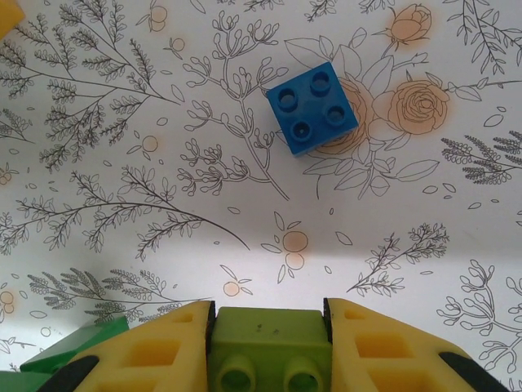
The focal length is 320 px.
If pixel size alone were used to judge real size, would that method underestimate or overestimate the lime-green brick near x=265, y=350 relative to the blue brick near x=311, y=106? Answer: overestimate
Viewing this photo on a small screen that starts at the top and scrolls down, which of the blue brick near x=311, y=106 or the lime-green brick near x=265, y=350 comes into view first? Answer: the blue brick
